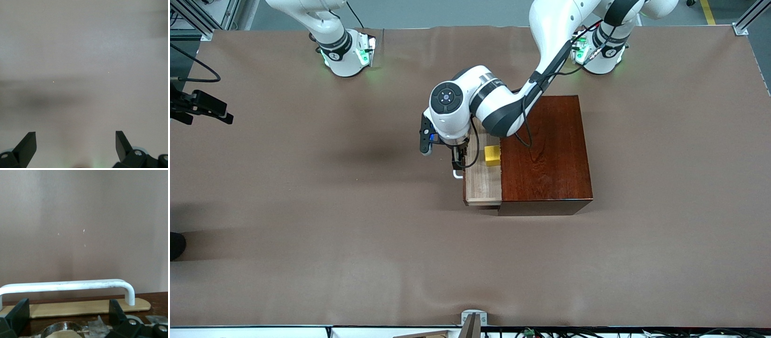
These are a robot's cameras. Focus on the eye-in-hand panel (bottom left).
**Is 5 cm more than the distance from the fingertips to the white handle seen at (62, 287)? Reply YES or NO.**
YES

